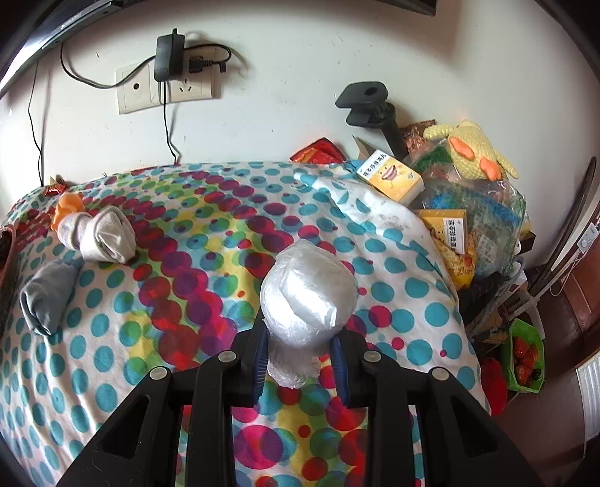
Locate the black clamp mount and estimate the distance from the camera (cm).
Answer:
(x=371, y=105), 25.5 cm
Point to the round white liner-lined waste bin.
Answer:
I can't see the round white liner-lined waste bin here.
What is the depth value of the dotted tablecloth at (x=188, y=300)?
Answer:
18.6 cm
hey which is further back, pixel (x=128, y=218) or pixel (x=212, y=162)
Answer:
pixel (x=212, y=162)
I'm checking: the knitted yellow toy at (x=473, y=150) further than 50 cm from the camera? Reply YES or NO.
Answer:
NO
Where in the image can you see the white sock roll?
Answer:
(x=109, y=236)
